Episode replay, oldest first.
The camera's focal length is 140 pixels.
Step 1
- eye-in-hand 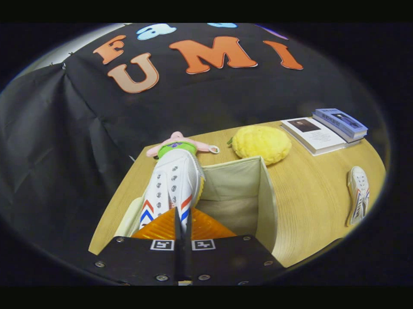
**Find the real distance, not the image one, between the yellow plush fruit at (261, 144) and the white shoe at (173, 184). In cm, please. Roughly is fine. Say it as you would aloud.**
Twenty-eight centimetres.

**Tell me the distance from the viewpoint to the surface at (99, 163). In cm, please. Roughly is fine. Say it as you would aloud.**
Seventy-five centimetres.

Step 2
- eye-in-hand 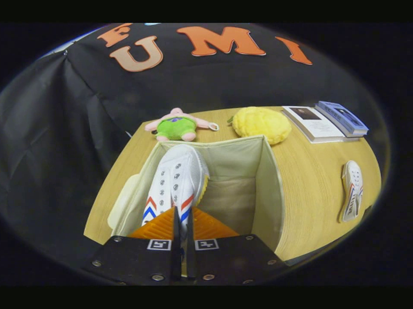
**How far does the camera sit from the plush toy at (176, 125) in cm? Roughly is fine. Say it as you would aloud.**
Forty-three centimetres.

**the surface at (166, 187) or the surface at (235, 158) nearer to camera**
The surface at (166, 187).

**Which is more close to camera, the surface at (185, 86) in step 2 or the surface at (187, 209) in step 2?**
The surface at (187, 209) in step 2.

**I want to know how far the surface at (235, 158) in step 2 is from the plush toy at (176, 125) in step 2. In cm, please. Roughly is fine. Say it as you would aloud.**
Twenty-five centimetres.

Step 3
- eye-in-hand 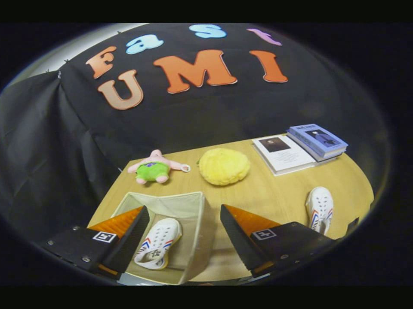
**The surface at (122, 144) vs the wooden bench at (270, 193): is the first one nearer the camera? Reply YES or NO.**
NO.

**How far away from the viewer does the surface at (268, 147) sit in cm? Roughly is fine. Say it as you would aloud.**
Fifty-four centimetres.

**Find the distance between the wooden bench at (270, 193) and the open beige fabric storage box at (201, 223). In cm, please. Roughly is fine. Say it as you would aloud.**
Twenty-six centimetres.

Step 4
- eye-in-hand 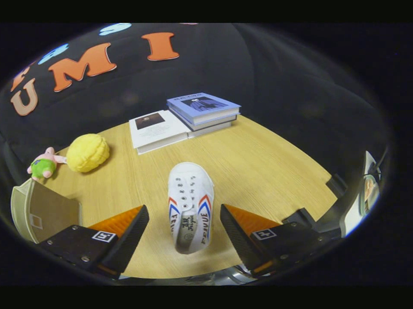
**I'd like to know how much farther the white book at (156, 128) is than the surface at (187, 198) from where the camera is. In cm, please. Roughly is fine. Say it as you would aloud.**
Twenty-three centimetres.

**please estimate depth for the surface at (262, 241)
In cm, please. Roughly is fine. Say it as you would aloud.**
Seven centimetres.

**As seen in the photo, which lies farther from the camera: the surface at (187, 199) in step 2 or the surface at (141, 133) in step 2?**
The surface at (141, 133) in step 2.

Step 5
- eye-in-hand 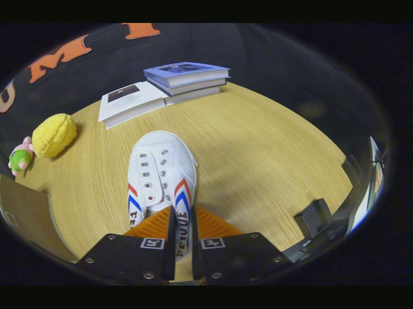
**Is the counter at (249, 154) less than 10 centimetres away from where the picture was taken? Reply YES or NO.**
NO.

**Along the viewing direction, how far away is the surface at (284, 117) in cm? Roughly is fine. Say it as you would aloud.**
Thirty centimetres.

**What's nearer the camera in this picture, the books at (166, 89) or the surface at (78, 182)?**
The surface at (78, 182).

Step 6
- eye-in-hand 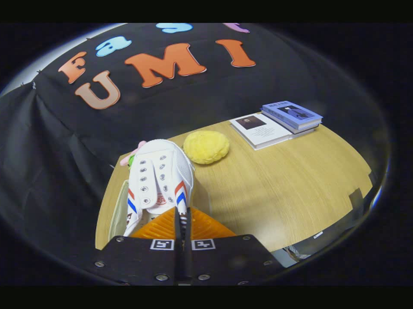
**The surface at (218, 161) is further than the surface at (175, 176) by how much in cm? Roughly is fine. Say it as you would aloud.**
Thirty-six centimetres.

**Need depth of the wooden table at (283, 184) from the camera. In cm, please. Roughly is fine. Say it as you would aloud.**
Thirty-five centimetres.

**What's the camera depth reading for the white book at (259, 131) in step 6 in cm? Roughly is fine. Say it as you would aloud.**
Fifty-four centimetres.

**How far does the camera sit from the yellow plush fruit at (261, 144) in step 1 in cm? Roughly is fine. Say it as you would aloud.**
Thirty-four centimetres.

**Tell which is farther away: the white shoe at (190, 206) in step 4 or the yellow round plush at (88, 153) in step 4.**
The yellow round plush.

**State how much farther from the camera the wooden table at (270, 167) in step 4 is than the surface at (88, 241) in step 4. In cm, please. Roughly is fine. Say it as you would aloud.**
Twenty-eight centimetres.

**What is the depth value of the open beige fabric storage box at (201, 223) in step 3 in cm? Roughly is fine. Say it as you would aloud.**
Twenty centimetres.

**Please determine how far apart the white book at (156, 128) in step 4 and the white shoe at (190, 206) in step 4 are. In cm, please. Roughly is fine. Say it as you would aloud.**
Thirty-three centimetres.

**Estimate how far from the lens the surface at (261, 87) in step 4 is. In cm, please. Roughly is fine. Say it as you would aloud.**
Seventy-three centimetres.

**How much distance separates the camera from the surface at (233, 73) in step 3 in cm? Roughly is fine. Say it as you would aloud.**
Fifty-seven centimetres.

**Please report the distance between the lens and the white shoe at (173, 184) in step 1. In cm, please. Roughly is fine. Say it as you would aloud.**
Fourteen centimetres.

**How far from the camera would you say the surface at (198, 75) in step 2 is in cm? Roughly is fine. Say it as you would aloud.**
Fifty-eight centimetres.

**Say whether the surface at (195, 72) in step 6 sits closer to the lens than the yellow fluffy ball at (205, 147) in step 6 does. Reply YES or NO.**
NO.

